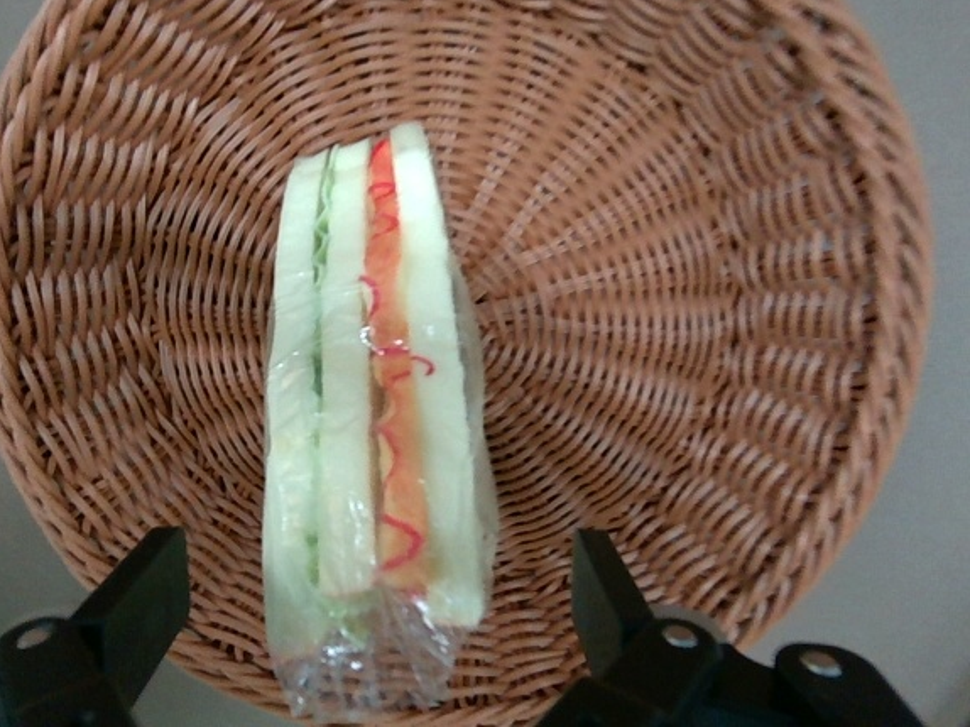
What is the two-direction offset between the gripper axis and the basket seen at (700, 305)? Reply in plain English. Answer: Aligning the claw with the basket seen at (700, 305) in the end effector's frame takes 4 in to the right and 2 in up.
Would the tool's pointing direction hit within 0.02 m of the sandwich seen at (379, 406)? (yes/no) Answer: No
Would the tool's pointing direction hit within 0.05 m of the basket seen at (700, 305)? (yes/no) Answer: No
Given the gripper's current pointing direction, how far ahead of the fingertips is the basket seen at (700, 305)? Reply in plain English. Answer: Moving straight along its axis, the tool tip reaches the level of the basket seen at (700, 305) after 3 in.
